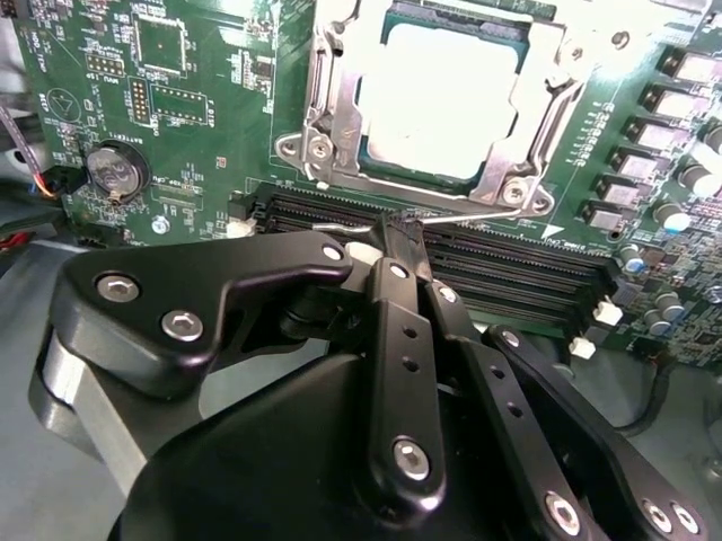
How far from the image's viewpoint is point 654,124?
13.6cm

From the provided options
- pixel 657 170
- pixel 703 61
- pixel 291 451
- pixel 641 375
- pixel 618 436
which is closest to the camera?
pixel 291 451

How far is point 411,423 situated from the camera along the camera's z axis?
0.230 ft

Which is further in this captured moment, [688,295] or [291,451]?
[688,295]

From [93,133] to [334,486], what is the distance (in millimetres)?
165

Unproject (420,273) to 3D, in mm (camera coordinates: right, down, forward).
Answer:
(17, 2, 129)

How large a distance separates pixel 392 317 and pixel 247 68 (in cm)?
10.2

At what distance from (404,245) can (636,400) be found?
128 millimetres

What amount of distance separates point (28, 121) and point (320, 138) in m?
0.12

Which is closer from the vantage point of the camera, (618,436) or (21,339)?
(618,436)

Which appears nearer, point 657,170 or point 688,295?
point 657,170

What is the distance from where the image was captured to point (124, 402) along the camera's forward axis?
0.07 meters

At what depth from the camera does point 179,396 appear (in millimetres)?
72

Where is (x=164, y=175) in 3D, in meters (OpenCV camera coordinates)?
(-0.077, -0.037, 0.175)

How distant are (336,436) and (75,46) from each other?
158 mm

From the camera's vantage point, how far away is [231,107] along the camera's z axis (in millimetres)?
155

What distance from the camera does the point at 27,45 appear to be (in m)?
0.15

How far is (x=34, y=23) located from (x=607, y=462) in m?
0.20

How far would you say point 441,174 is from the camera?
15.3cm

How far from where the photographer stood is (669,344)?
197 mm

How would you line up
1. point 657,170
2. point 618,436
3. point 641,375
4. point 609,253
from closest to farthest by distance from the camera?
point 618,436
point 657,170
point 609,253
point 641,375

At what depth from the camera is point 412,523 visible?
0.200 feet

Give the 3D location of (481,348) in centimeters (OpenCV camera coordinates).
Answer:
(2.7, 1.8, 10.1)
